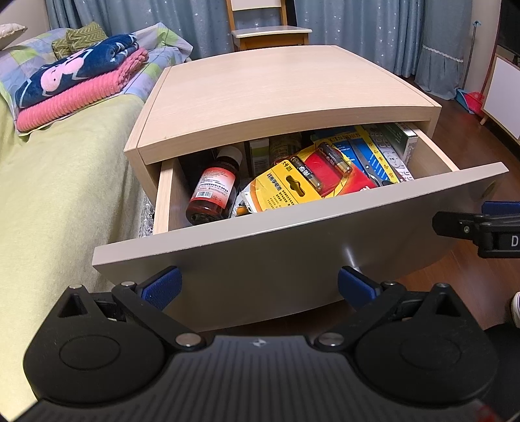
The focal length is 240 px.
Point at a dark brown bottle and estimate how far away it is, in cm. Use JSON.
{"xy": [212, 201], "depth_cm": 23.0}
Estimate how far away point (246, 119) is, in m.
0.220
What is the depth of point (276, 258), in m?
0.140
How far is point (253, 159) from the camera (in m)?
0.283
